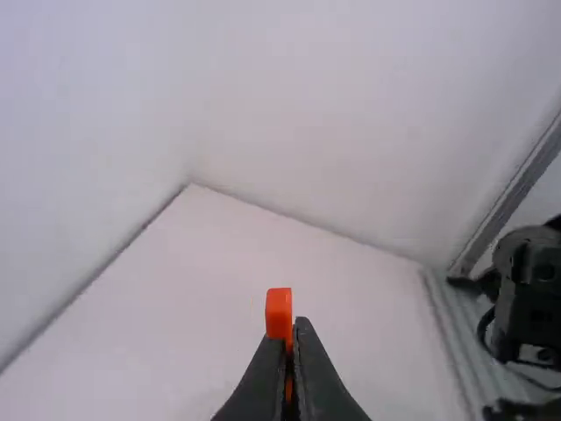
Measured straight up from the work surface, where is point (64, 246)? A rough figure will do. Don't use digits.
ninety-six millimetres
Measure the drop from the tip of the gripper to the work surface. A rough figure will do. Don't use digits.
three hundred ninety-three millimetres
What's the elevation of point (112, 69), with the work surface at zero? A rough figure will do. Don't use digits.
three hundred thirty-nine millimetres
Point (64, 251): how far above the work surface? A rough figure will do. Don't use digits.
eighty-eight millimetres
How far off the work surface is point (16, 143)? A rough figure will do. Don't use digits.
two hundred seventy-four millimetres
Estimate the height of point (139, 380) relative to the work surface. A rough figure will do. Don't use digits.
zero millimetres
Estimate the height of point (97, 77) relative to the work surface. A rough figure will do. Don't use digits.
three hundred thirty millimetres
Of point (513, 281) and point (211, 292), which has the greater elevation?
point (513, 281)
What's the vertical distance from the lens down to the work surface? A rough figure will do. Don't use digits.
four hundred sixty-six millimetres
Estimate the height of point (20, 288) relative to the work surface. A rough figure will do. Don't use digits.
eighty-two millimetres
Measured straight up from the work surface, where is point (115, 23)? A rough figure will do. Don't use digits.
three hundred ninety-eight millimetres
